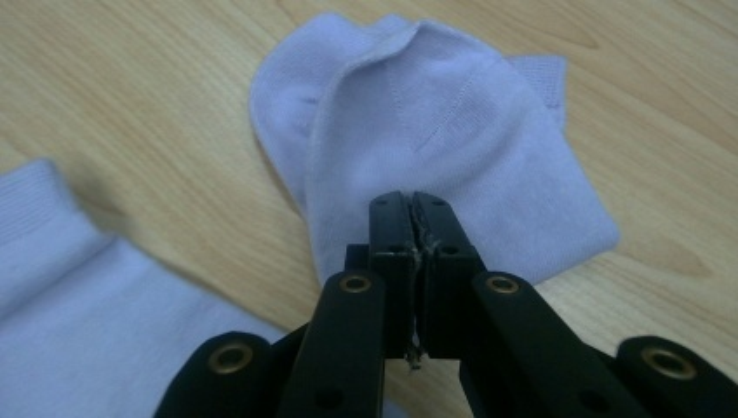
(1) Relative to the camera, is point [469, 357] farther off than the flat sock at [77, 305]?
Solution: no
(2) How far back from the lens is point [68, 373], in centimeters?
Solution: Close to 9.1 centimeters.
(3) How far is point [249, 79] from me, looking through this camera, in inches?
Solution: 5.0 inches, roughly.
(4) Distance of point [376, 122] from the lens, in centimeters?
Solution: 10.3 centimeters, roughly.
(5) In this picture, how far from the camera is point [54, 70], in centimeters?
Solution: That's 12.0 centimeters.
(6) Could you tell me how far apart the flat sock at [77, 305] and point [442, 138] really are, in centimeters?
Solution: Around 10.4 centimeters, point to point.
